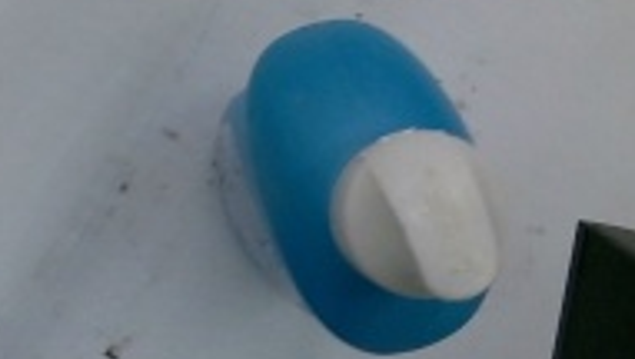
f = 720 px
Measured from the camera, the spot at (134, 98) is 31.8 cm away.
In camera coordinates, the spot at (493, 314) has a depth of 34.6 cm.
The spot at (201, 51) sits 32.5 cm from the camera.
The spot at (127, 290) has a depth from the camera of 31.4 cm.
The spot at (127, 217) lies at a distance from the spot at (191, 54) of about 7.8 cm.
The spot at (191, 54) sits 32.4 cm from the camera.
